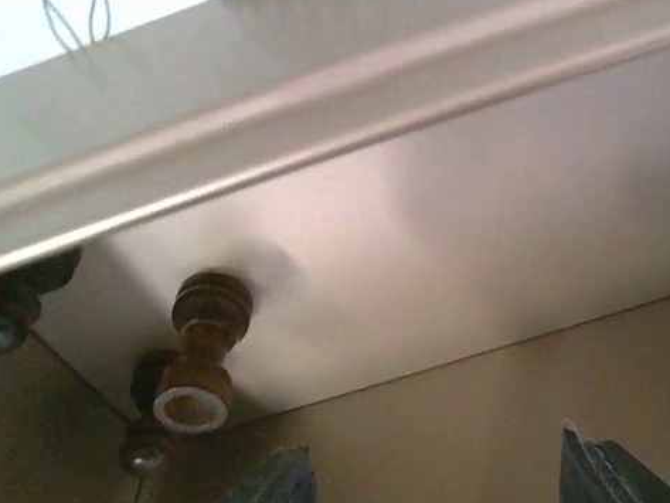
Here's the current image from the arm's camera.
(1) How far off is the spot at (x=397, y=267) from the spot at (x=657, y=278) in m?
Solution: 0.064 m
(2) the depth at the spot at (x=97, y=439) in m?
Solution: 0.158 m
(3) The spot at (x=203, y=362) is how far from the camera in m?
Solution: 0.128 m
(4) How far is the spot at (x=473, y=447) from me, looking through this camera in m?
Solution: 0.139 m
